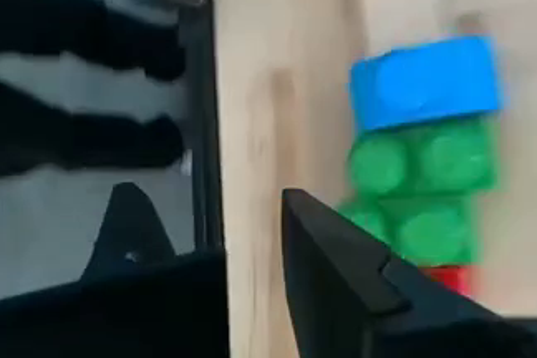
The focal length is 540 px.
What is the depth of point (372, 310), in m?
0.06
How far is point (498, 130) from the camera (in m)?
0.25
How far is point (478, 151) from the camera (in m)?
0.23
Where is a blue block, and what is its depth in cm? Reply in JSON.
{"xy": [426, 85], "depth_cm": 22.6}
